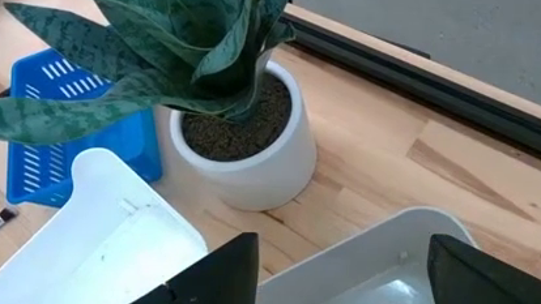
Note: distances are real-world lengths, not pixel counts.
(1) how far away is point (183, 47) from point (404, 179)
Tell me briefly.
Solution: Looks like 7.7 in.
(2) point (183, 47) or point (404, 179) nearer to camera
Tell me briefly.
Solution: Point (183, 47) is closer to the camera.
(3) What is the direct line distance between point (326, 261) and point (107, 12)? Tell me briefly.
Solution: I'd say 6.9 in.
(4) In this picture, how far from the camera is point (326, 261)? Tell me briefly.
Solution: I'd say 9.3 in.
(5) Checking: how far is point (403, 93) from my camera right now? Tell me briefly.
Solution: It's roughly 14.1 in from the lens.
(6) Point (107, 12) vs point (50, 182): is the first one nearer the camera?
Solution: yes
